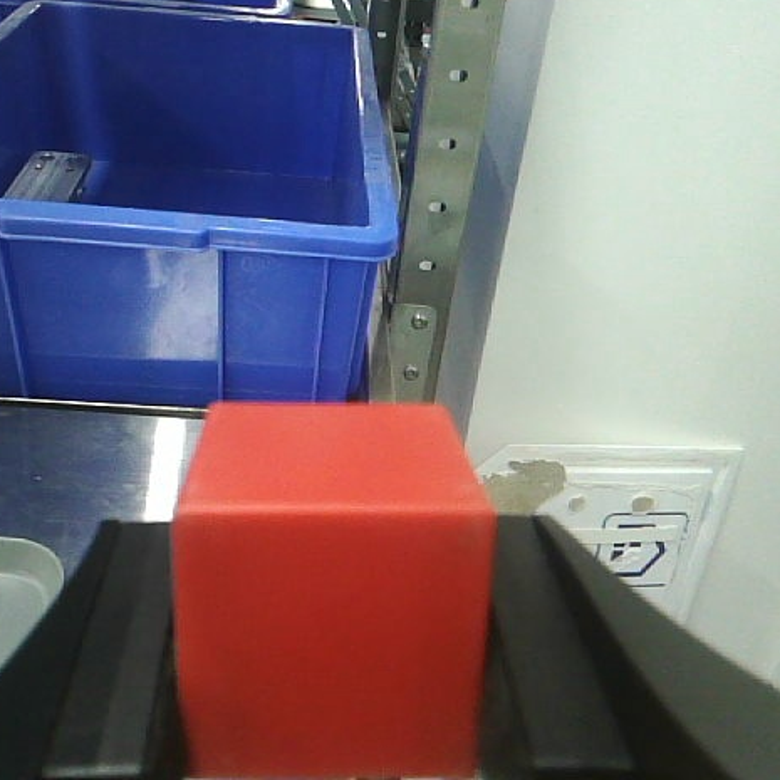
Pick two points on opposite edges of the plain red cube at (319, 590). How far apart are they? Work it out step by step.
Real size ≈ 3.0 cm
Edges: (174, 589), (488, 592)
Size in pixels = √((488 − 174)² + (592 − 589)²) = 314 px
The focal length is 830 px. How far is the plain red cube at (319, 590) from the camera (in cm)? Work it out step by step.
Depth = focal length × real size / size in pixels = 830 × 3.0 / 314 = 7.9 cm
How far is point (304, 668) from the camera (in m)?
0.082
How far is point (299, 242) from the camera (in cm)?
49.6
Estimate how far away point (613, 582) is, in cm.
8.6
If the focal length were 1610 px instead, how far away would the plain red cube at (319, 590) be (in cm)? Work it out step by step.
Depth = focal length × real size / size in pixels = 1610 × 3.0 / 314 = 15.4 cm
